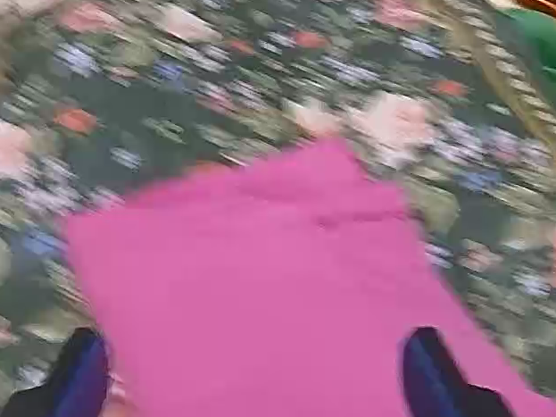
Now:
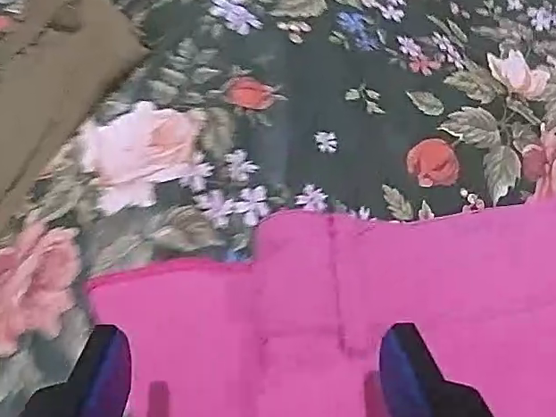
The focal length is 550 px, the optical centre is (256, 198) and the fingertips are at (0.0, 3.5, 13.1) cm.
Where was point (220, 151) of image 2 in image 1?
[46, 159]
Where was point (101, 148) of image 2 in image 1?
out of view
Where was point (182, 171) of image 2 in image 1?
[16, 171]
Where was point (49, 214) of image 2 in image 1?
out of view
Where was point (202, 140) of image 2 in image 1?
[34, 150]
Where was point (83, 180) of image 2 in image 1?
out of view
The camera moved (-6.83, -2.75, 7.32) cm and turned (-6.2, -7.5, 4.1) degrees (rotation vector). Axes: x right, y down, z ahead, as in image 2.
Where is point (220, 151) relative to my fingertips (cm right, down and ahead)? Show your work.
Same point in image 1: (46, 159)
Lens distortion: too large to triangulate
Depth by eye ≈ 23.2 cm
Right of the camera = (x - centre x) × depth / focal length = (220 - 256) × 23.2 / 550 = -1.5 cm
Down from the camera = (y - centre y) × depth / focal length = (151 - 198) × 23.2 / 550 = -2.0 cm
Offset = (right, down, depth) - fingertips = (-1.5, -2.0, 23.2) - (0.0, 3.5, 13.1) = (-1.5, -5.5, 10.1) cm
Between the fingers? no
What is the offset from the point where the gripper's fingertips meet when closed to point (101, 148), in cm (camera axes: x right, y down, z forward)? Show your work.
Same point in image 1: out of view, so can't triangulate
Depth by eye ≈ 23.7 cm
Right of the camera ≈ -6.9 cm
Down from the camera ≈ -2.2 cm
Offset = (right, down, depth) - fingertips = (-6.9, -2.2, 23.7) - (0.0, 3.5, 13.1) = (-6.9, -5.7, 10.6) cm
Between the fingers? no
